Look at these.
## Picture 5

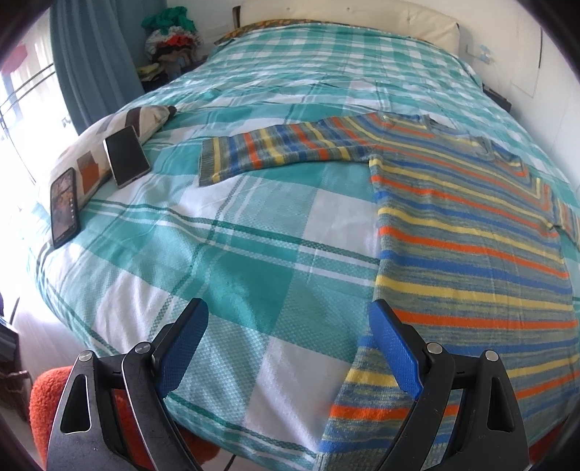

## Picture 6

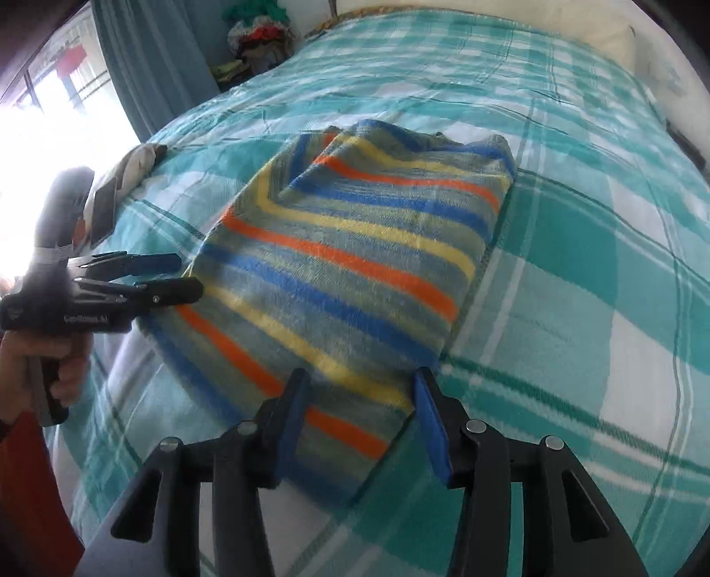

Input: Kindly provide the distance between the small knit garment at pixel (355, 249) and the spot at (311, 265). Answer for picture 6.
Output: 2.5 cm
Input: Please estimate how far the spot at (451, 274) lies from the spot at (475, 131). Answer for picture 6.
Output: 19.8 cm
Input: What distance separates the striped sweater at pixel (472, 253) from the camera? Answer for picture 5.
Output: 17.7 cm
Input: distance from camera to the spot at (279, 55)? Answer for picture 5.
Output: 95.3 cm
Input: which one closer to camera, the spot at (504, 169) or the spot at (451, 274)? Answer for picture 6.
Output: The spot at (451, 274)
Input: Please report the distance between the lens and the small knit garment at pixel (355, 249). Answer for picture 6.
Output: 14.4 cm
